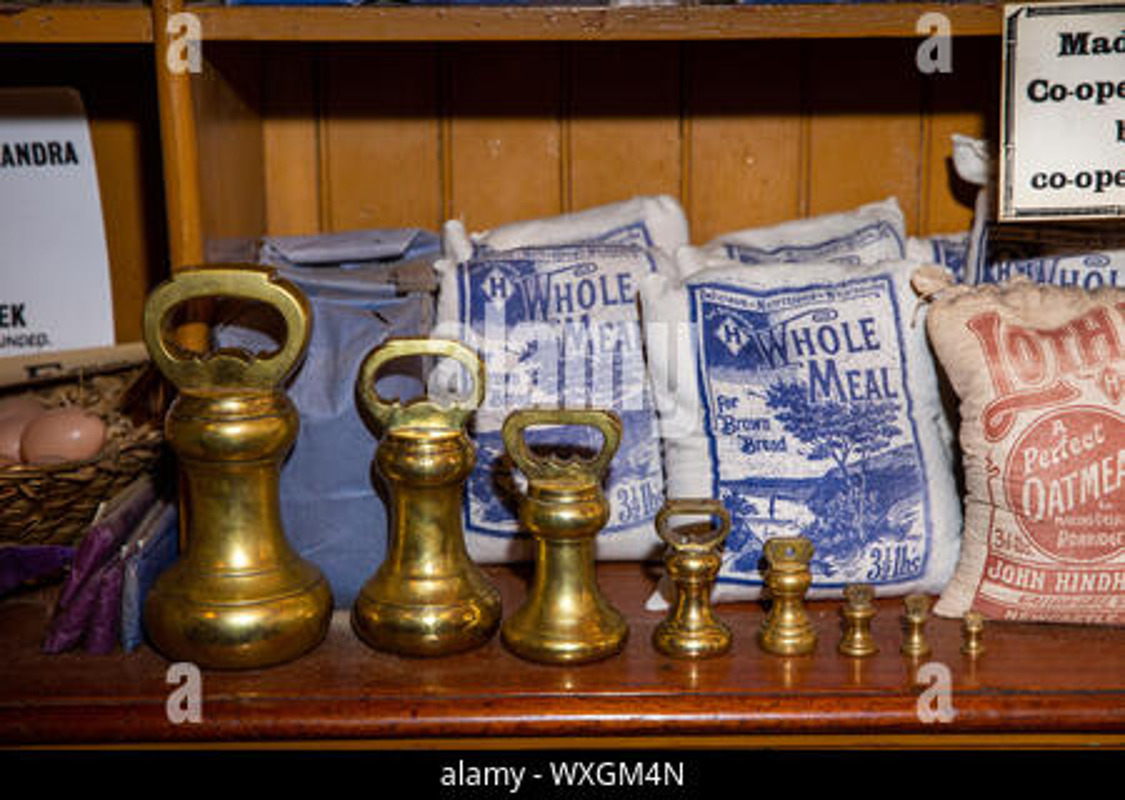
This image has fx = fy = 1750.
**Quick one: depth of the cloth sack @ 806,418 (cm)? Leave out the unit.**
105.4

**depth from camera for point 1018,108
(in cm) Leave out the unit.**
105.1

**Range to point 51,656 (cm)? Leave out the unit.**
100.0

